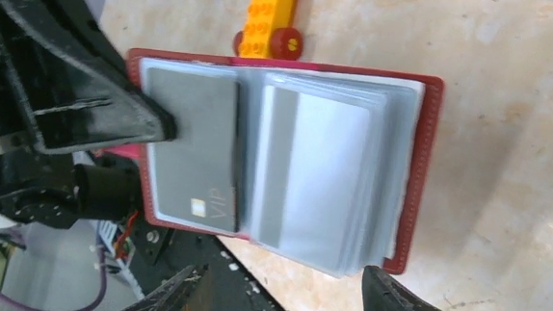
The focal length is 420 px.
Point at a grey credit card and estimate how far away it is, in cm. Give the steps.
Location: (197, 171)
Edges: (191, 74), (193, 226)
Apparent size = √((193 - 191)² + (226 - 74)²) = 152 px
Real size ≈ 8.7 cm
Depth = focal length × real size / apparent size = 420 × 8.7 / 152 = 24.0 cm
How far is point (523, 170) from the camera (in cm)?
23.7
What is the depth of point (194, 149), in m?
0.23
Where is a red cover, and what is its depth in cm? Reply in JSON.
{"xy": [432, 101], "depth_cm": 18.3}
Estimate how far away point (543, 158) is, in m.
0.23
